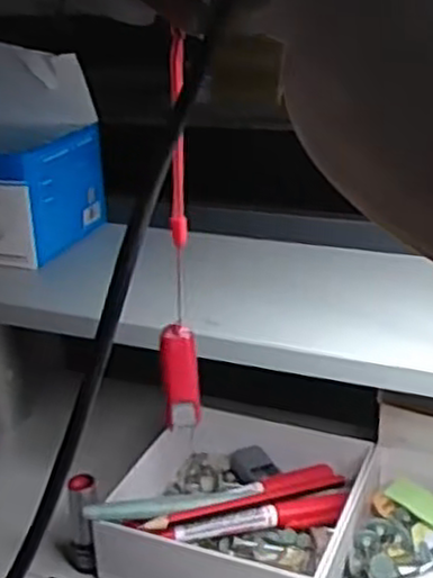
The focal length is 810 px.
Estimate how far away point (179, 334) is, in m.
0.335
